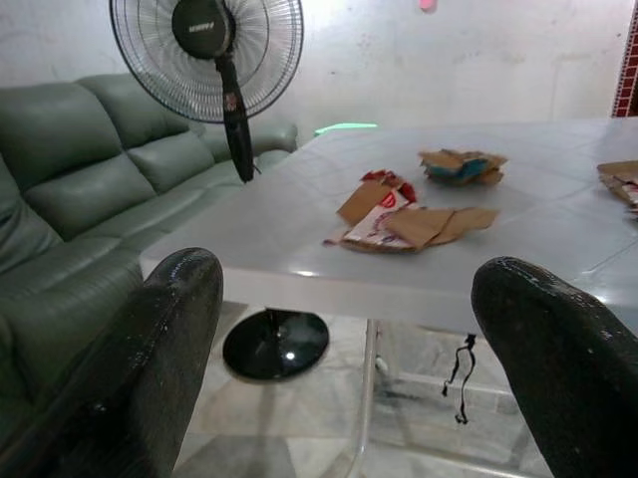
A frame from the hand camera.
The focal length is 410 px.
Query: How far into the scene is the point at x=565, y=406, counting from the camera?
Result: Close to 0.069 m.
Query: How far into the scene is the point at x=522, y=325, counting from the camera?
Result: Close to 0.082 m.
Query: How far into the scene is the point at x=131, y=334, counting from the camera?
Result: Close to 0.065 m.
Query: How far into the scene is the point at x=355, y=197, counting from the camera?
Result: Close to 0.528 m.
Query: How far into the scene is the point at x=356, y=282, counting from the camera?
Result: Close to 0.379 m.
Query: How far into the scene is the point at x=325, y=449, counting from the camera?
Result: Close to 1.010 m.
